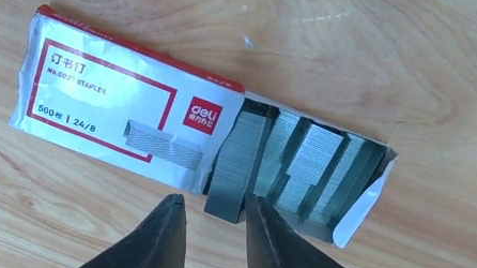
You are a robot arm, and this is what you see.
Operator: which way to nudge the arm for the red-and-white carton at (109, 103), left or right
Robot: left
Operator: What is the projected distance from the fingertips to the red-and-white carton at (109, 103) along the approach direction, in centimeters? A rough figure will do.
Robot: about 2 cm
